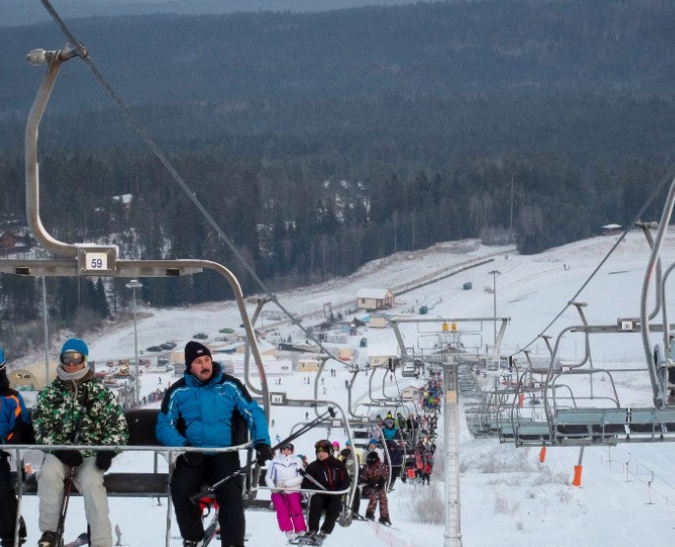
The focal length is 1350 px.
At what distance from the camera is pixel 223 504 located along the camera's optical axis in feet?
26.9

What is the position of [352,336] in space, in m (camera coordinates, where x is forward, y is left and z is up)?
(73.30, -0.80, -3.41)

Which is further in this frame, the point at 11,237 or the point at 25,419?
the point at 11,237

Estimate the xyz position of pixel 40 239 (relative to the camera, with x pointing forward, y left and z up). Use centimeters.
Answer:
(815, 176, 20)

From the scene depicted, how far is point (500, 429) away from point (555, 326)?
58.2m

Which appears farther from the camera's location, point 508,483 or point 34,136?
point 508,483

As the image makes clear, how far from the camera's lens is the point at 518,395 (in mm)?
16923

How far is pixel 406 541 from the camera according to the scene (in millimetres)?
29452

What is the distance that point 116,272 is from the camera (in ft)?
26.9

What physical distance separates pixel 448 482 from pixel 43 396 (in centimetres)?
846

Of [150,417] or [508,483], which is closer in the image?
[150,417]

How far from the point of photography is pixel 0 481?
8.66 m

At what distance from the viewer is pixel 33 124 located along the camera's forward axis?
26.7 ft

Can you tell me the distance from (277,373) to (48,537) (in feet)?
163

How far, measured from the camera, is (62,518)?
8376mm

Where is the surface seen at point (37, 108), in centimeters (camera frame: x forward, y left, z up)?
(813, 177, 97)

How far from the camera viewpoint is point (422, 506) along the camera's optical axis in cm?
3407

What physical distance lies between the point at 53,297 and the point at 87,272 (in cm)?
7316

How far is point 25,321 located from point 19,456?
66856 mm

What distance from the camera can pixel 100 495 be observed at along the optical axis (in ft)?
28.1

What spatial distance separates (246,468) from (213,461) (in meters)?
0.26

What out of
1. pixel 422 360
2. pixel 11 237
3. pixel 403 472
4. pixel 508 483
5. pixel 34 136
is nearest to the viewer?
pixel 34 136

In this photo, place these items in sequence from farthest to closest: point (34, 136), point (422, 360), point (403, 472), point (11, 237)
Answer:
point (11, 237)
point (403, 472)
point (422, 360)
point (34, 136)
